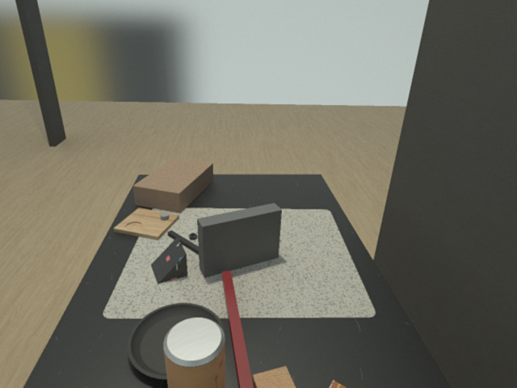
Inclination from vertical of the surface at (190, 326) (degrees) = 90
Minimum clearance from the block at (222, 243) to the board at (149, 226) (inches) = 5.4
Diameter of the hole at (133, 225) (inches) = 1.4
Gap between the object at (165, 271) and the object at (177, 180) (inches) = 7.2
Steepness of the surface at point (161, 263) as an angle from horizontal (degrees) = 42
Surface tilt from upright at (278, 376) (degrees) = 90
